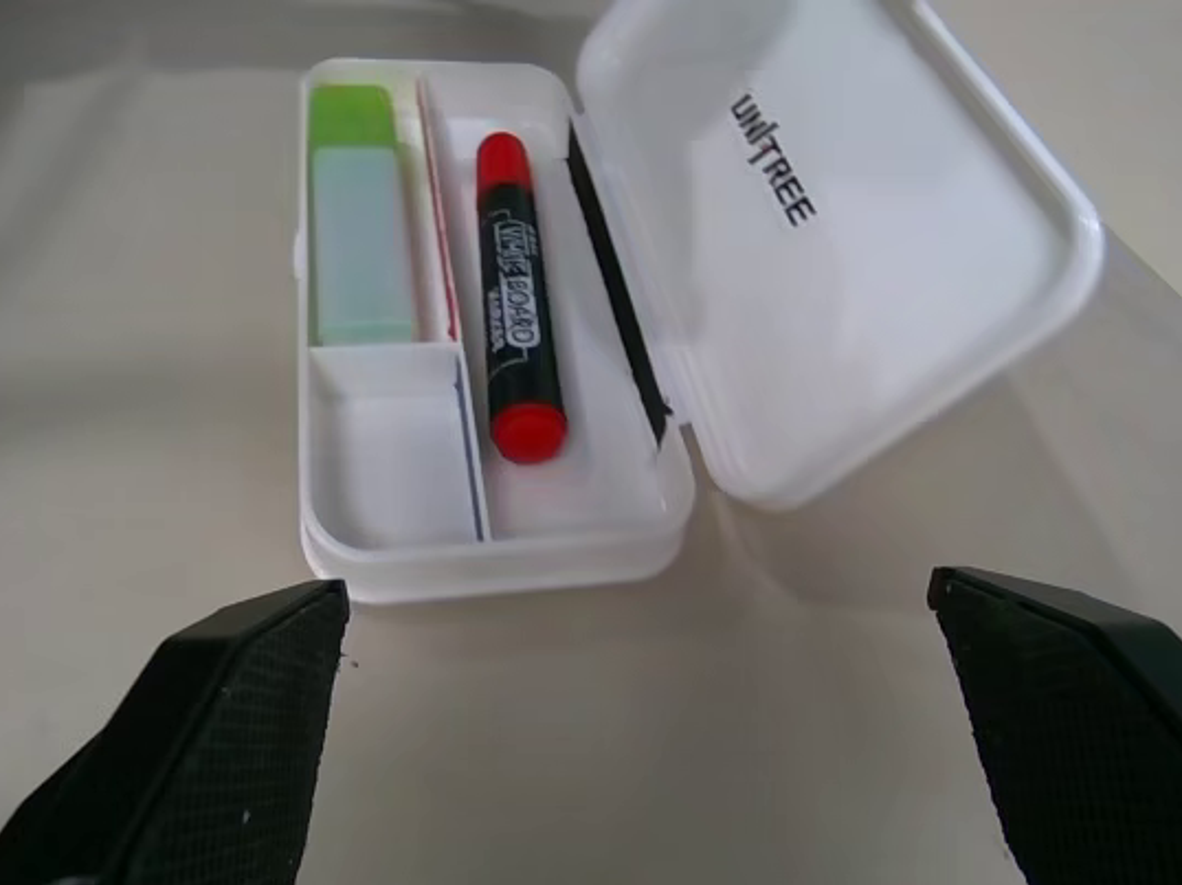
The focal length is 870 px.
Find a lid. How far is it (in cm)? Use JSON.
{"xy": [846, 231], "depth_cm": 19.4}
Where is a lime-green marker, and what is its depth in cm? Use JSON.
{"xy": [363, 279], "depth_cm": 23.1}
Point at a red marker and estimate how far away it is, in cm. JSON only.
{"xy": [526, 394], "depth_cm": 20.5}
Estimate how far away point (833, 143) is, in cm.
20.5
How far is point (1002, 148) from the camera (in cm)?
17.0
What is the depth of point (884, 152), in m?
0.192
